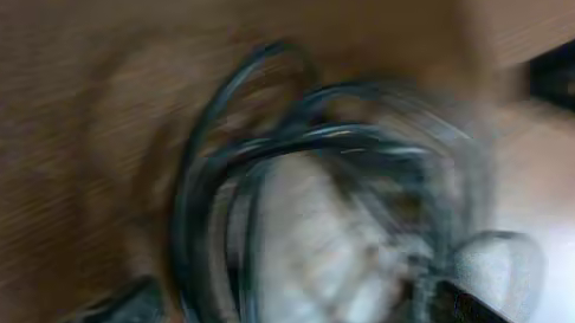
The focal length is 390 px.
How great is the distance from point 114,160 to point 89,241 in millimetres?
22

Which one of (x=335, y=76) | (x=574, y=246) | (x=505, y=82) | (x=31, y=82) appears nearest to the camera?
(x=31, y=82)

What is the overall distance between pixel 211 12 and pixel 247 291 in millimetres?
89

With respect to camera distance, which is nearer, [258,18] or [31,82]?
[31,82]

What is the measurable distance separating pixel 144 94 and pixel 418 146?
115 mm

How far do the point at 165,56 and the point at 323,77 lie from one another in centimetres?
5.6

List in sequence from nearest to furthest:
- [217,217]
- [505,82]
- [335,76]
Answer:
1. [217,217]
2. [335,76]
3. [505,82]

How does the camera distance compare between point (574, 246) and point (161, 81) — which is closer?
point (161, 81)

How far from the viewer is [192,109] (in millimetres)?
116

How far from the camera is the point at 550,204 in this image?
0.232 metres

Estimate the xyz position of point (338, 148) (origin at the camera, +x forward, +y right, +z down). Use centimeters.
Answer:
(14.4, 2.0, -0.5)

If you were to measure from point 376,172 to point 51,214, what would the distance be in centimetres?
11.1

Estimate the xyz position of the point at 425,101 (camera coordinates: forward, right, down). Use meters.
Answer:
(0.170, 0.062, -0.027)

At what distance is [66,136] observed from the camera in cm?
9.9

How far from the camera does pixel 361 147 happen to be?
150 millimetres

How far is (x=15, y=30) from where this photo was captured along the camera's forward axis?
9.4 centimetres

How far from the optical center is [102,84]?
10.3cm

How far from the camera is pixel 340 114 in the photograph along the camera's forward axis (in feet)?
0.475

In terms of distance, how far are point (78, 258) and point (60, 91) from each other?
43 millimetres

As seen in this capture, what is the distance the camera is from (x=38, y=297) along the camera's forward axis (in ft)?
0.313

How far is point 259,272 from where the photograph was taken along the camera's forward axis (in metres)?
0.126

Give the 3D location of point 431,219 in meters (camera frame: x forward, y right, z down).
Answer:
(0.172, 0.066, 0.026)

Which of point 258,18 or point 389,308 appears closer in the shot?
point 258,18
